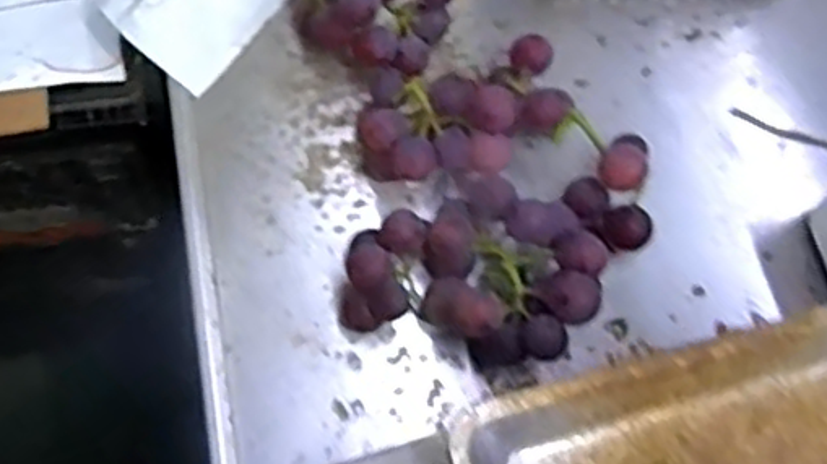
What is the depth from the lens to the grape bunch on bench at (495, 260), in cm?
54.3
